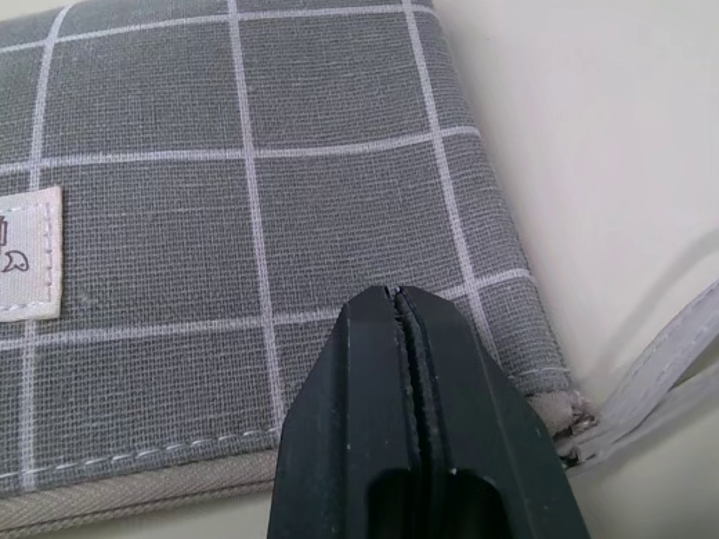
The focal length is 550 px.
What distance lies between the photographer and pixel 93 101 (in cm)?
11.3

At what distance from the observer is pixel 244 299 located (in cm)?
9.8

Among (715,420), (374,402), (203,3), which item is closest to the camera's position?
(374,402)

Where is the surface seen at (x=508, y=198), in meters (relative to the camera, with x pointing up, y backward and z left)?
(0.015, -0.120, -0.032)

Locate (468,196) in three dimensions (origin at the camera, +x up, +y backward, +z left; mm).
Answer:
(14, -109, -21)

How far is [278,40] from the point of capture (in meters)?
0.121

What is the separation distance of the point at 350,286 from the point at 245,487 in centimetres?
3.9

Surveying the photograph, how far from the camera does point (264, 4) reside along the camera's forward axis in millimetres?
126

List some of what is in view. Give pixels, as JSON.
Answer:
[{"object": "grey pull cord", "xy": [686, 346]}]

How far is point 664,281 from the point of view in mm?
104

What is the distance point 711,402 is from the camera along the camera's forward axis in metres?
0.091

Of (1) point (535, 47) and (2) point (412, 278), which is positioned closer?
(2) point (412, 278)

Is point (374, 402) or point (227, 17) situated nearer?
point (374, 402)

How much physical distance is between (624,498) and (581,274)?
41mm

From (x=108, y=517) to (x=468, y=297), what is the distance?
0.072m

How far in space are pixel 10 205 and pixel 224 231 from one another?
0.042m

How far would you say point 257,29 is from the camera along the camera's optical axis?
0.401ft

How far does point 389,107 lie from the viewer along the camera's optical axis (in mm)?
117
